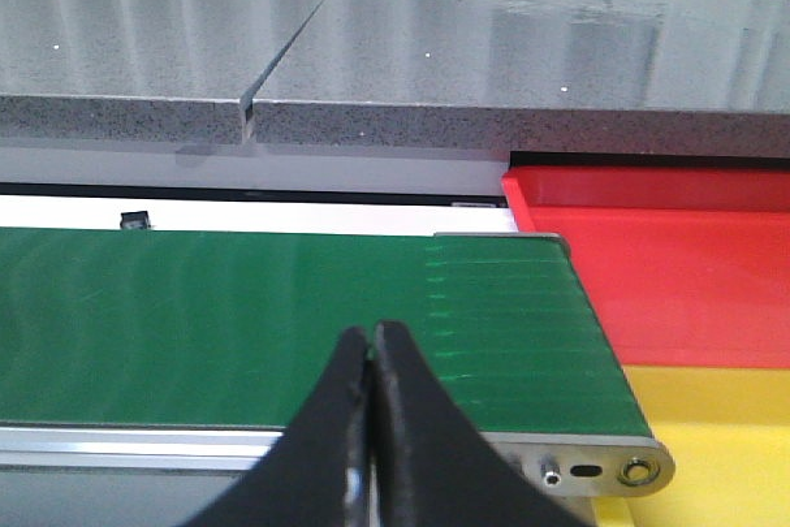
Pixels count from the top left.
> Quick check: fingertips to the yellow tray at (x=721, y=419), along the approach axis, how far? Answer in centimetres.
17.6 cm more.
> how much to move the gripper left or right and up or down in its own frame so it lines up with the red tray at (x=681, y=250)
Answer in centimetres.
The alignment correction needed for the red tray at (x=681, y=250) in the gripper's frame is 23.3 cm to the right and 13.9 cm down.
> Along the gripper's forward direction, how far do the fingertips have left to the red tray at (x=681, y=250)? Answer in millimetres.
354 mm forward.
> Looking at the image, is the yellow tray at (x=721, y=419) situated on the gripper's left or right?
That's right.
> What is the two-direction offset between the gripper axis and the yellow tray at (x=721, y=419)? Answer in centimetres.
Move 17.8 cm to the right and 15.3 cm down.
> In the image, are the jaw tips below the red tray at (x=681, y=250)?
Yes.
